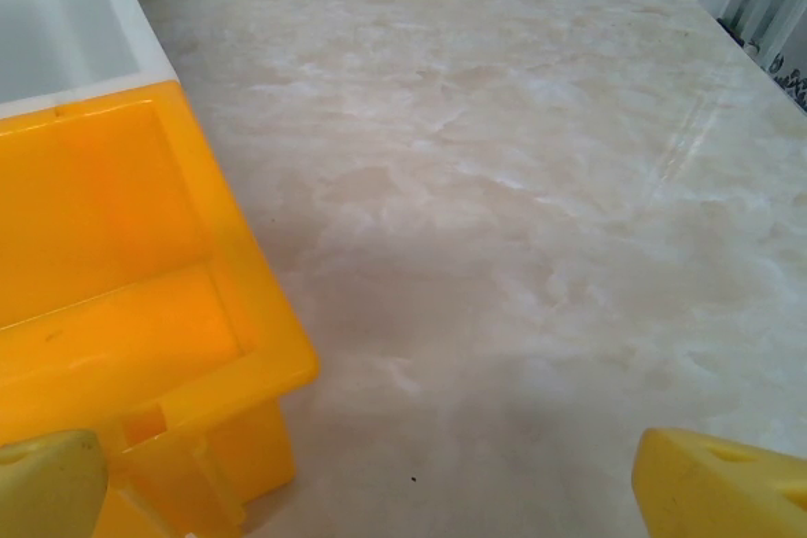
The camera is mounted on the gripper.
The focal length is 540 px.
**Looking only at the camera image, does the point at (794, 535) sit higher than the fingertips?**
No.

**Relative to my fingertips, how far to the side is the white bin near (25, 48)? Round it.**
Approximately 16 cm left.

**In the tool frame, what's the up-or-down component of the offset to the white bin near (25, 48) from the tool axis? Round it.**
About 5 cm up.

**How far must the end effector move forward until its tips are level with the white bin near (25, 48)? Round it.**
20 cm forward.

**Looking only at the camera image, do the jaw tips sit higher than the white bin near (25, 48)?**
No.

